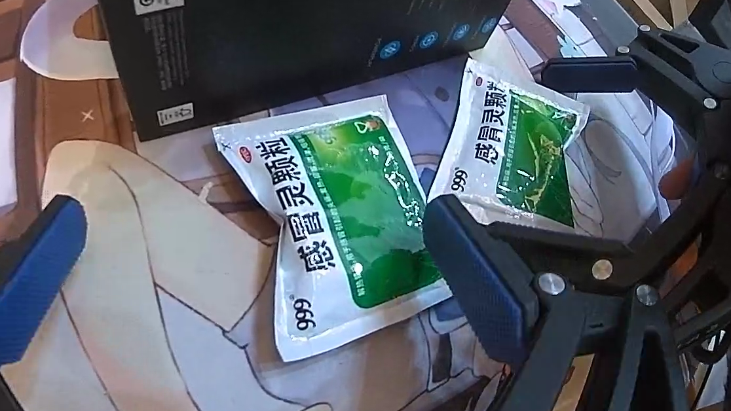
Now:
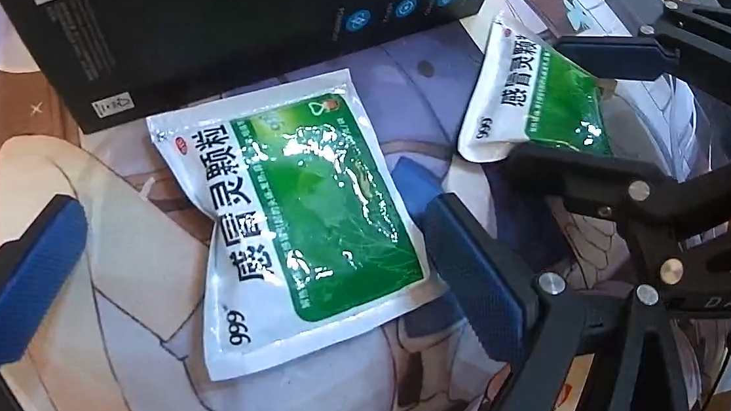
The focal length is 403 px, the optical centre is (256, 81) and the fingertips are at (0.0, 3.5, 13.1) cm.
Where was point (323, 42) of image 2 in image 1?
[360, 68]
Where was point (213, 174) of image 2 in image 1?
[279, 179]
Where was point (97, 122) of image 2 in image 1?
[157, 129]
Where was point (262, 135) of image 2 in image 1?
[318, 148]
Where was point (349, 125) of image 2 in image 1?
[388, 143]
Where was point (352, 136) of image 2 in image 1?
[391, 152]
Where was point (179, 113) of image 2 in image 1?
[241, 125]
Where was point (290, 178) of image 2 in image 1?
[344, 185]
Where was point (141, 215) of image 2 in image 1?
[200, 217]
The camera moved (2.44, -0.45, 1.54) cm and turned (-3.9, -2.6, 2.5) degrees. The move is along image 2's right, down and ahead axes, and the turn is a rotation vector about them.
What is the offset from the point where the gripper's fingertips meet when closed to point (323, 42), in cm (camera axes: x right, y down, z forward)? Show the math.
Same point in image 1: (360, 68)
Lens distortion: small
Without the rotation = (360, 68) rotated by (3.9, 2.6, -2.5) degrees = (379, 35)
Parallax in x = 379 - 323 = 56 px
Pixels from centre = 379 - 256 = 123 px
Depth = (focal length * move right - pixels from centre * move ahead) / parallax = (403 * 2.44 - 123 * 1.54) / 56 = (983.32 - 189.42) / 56 = 793.9 / 56 = 14.2 cm
Right of the camera = (x - centre x) * depth / focal length = (323 - 256) * 14.2 / 403 = 2.4 cm
Down from the camera = (y - centre y) * depth / focal length = (42 - 81) * 14.2 / 403 = -1.4 cm
From the fingertips = (right, down, depth) - fingertips = (2.4, -1.4, 14.2) - (0.0, 3.5, 13.1) = (2.4, -4.9, 1.1) cm
Would the fingertips close on that exact spot? no
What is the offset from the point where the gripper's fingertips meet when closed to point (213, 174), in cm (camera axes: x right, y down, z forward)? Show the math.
Same point in image 1: (279, 179)
Lens distortion: small
Without the rotation = (279, 179) rotated by (3.9, 2.6, -2.5) degrees = (301, 149)
Parallax in x = 301 - 213 = 88 px
Pixels from centre = 301 - 256 = 45 px
Depth = (focal length * move right - pixels from centre * move ahead) / parallax = (403 * 2.44 - 45 * 1.54) / 88 = (983.32 - 69.3) / 88 = 914.02 / 88 = 10.4 cm
Right of the camera = (x - centre x) * depth / focal length = (213 - 256) * 10.4 / 403 = -1.1 cm
Down from the camera = (y - centre y) * depth / focal length = (174 - 81) * 10.4 / 403 = 2.4 cm
From the fingertips = (right, down, depth) - fingertips = (-1.1, 2.4, 10.4) - (0.0, 3.5, 13.1) = (-1.1, -1.1, -2.7) cm
Would the fingertips close on that exact spot? maybe
